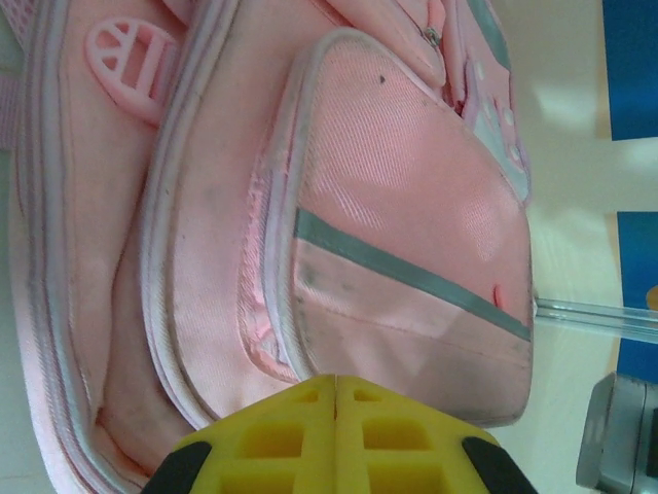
distance camera point (x=542, y=435) Answer: 671 mm
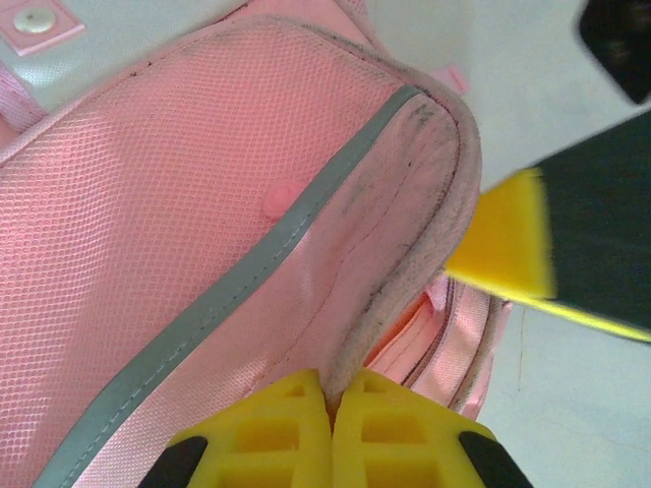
distance camera point (x=90, y=242) Answer: 126 mm
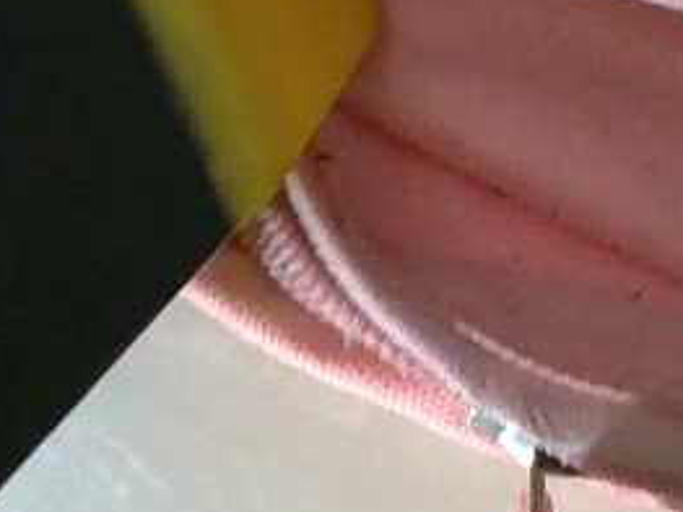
distance camera point (x=510, y=331) Answer: 115 mm
